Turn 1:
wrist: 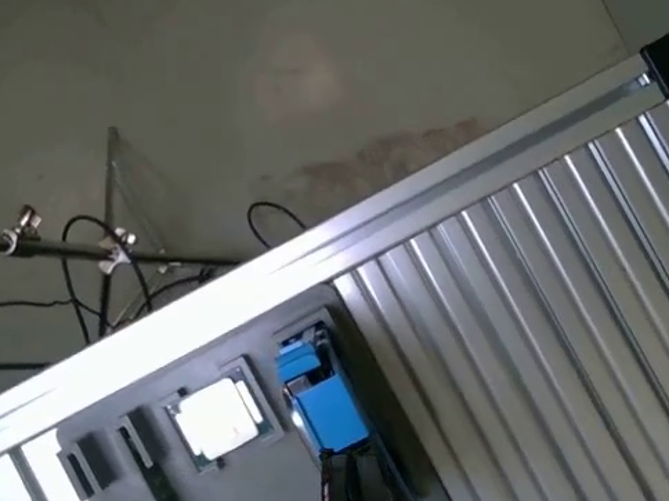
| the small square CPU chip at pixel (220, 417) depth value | 33 cm. |
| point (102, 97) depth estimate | 121 cm. |
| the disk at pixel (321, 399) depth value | 20 cm. |
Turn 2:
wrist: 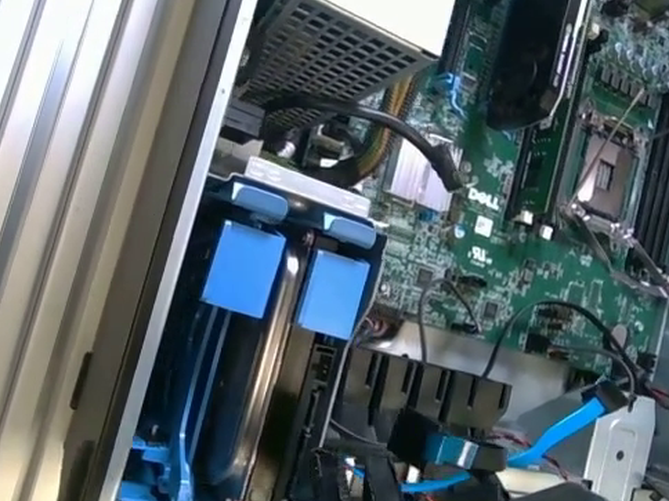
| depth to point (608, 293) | 43 cm. |
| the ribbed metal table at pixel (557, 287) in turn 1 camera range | 37 cm. |
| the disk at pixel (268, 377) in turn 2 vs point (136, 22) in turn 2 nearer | The disk at pixel (268, 377) in turn 2. |
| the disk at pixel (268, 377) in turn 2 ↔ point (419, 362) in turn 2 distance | 12 cm. |
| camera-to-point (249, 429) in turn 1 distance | 33 cm. |
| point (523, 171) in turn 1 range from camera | 37 cm. |
